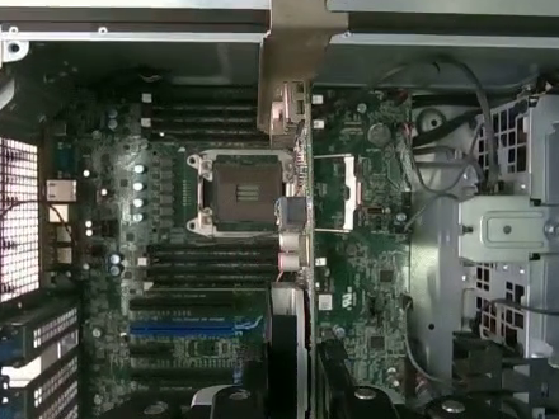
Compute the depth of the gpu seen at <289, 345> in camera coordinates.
14.1 cm

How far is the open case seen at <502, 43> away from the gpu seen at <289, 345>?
24.1 cm

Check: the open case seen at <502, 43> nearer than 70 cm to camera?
Yep

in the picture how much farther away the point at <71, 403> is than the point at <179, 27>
12.1 cm

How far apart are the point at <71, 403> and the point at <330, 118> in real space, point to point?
32.0 cm

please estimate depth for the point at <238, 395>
10.8 cm

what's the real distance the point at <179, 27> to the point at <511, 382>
33.4 cm

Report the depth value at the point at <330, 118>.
43.3 cm

